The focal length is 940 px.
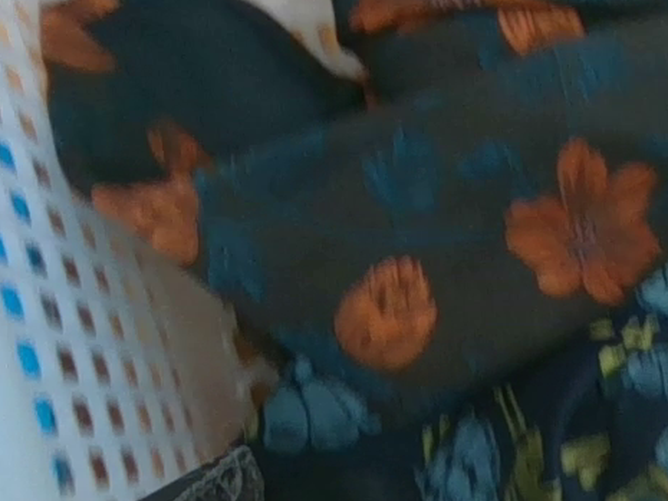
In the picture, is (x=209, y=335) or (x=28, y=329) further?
(x=209, y=335)

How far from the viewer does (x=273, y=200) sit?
0.677 ft

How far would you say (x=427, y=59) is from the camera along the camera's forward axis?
0.801 feet

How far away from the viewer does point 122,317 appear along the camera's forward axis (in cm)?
21.4

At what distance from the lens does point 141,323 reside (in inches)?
8.82

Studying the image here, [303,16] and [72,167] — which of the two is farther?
[303,16]

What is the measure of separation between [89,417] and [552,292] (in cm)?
10.1

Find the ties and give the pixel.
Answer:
(572,244)

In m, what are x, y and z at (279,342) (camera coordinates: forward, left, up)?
(0.214, 0.011, -0.021)

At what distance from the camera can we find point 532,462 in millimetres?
201

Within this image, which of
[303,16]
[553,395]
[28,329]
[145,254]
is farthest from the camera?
[303,16]

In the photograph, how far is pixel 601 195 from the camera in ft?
0.710

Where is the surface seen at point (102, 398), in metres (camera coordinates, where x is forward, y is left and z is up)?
(0.192, 0.044, -0.029)

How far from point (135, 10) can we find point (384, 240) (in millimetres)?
89

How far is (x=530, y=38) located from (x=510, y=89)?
0.033 meters

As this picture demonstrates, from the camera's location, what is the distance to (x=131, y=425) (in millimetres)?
202

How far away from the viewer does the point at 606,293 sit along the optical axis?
21.6 centimetres

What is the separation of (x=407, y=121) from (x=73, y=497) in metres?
0.103
